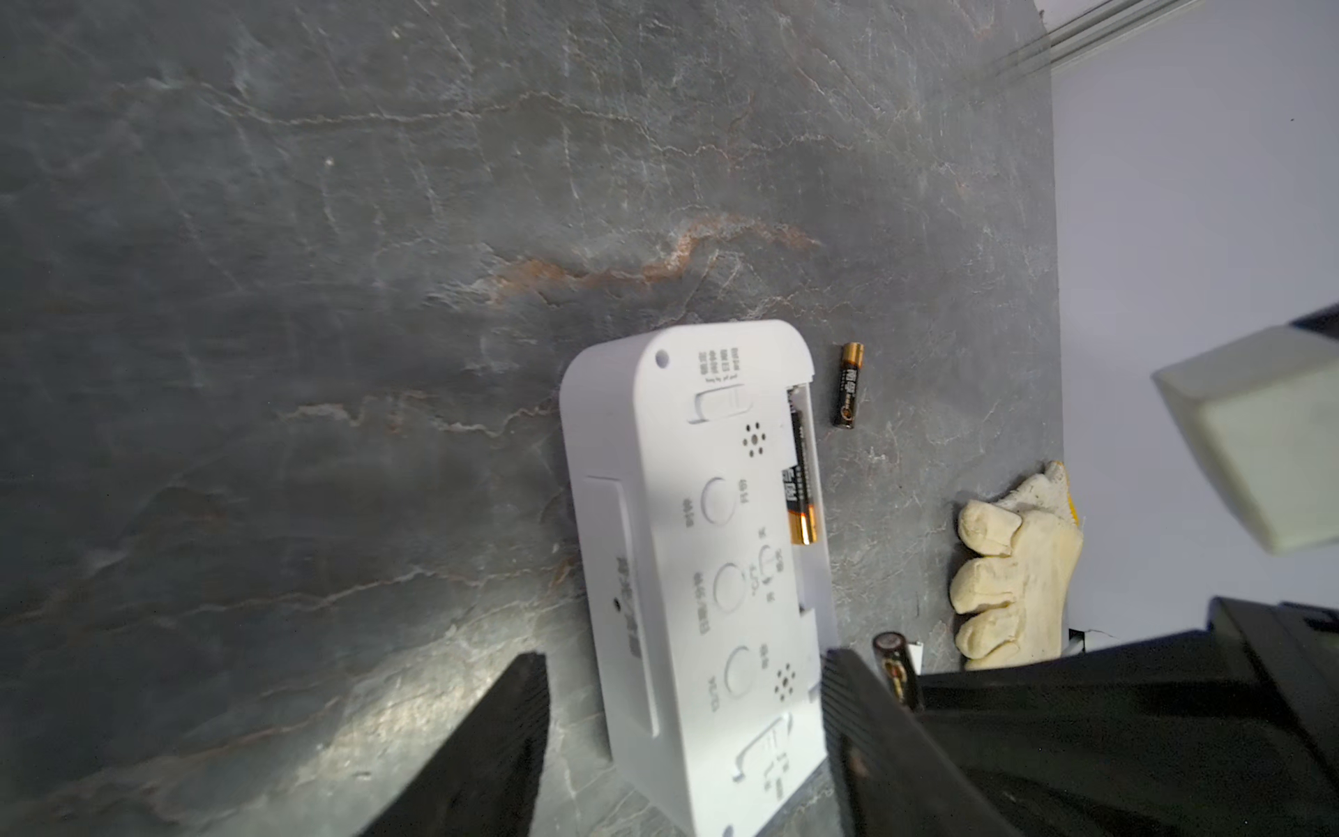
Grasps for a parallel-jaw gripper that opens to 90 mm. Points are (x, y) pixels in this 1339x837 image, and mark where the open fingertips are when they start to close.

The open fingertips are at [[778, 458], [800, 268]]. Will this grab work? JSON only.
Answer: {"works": false, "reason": "misses"}

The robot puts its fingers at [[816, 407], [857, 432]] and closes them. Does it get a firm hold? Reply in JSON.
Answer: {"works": true}

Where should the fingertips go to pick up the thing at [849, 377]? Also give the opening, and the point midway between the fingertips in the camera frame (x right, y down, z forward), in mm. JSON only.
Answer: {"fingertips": [[807, 382], [869, 386]], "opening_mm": 59, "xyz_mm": [88, -14, 248]}

